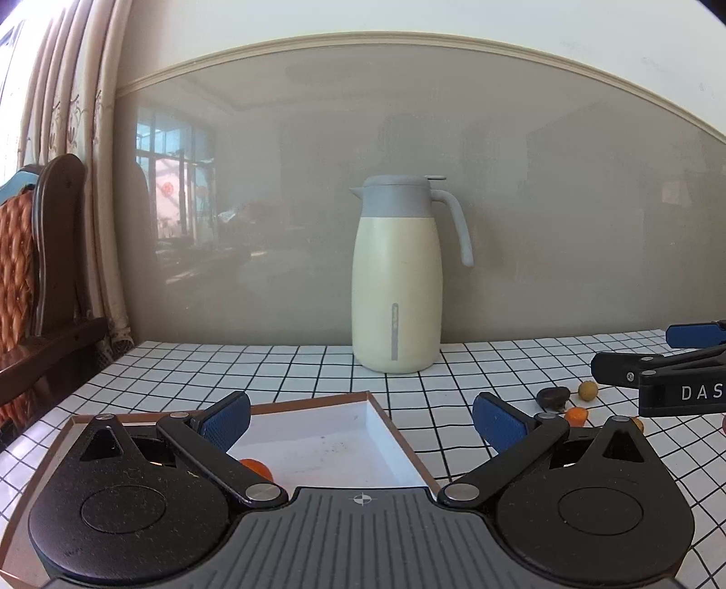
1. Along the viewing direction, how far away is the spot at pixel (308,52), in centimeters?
Looks like 47.0 cm.
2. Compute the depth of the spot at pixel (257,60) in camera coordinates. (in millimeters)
The spot at pixel (257,60) sits about 473 mm away.
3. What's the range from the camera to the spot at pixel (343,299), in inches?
I'd say 23.2 in.
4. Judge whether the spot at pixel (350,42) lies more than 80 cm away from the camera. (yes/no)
no
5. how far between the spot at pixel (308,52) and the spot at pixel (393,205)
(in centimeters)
Somewhere around 35.9 cm.
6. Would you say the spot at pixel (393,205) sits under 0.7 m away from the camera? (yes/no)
yes
